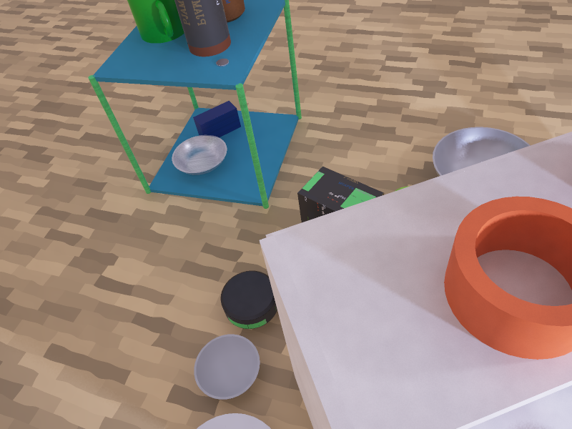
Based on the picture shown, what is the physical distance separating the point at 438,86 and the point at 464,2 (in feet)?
1.265

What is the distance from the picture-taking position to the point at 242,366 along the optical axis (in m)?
0.648

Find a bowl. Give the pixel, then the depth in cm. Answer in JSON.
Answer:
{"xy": [199, 154], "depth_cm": 93.8}

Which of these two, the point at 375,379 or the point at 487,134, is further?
the point at 487,134

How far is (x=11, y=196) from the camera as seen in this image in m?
0.938

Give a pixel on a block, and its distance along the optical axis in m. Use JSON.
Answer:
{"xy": [218, 120], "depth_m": 0.943}

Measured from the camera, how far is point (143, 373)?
66.2 cm

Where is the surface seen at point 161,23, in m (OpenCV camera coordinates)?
(-0.196, -0.299, 0.726)

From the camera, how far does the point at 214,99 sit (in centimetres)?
107.6

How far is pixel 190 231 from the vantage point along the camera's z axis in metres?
0.825

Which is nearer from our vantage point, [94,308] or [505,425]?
[505,425]

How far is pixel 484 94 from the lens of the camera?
3.205 ft

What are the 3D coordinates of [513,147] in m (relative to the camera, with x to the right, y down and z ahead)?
(0.401, -0.118, 0.814)

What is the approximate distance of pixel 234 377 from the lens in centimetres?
63.9

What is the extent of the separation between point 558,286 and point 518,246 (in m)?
0.039

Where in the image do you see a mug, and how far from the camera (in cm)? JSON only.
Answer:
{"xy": [155, 20], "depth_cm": 72.1}

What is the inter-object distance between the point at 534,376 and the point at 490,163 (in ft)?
0.651

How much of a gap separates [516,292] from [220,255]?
524mm

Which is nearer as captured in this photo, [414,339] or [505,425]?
[414,339]

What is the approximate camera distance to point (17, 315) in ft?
2.463
